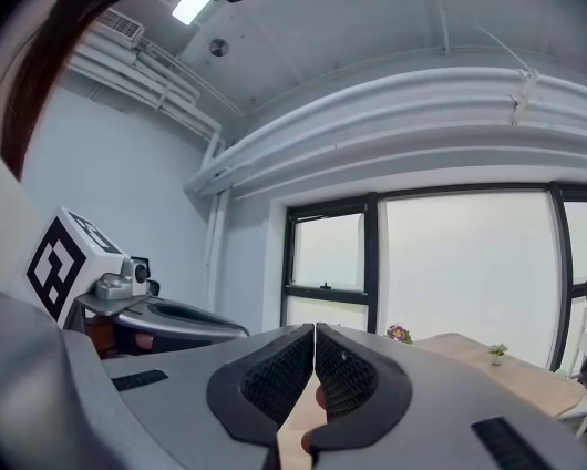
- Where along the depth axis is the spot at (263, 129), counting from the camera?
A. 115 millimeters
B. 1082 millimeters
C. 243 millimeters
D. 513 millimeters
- B.
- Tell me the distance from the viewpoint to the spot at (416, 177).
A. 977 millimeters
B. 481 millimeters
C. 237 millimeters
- A.
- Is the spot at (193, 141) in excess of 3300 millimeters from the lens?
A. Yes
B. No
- B.
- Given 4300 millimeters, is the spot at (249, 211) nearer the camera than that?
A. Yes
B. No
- A.
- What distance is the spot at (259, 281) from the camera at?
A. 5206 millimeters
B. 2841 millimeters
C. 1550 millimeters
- C.
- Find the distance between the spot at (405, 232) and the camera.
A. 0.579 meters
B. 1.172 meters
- B.
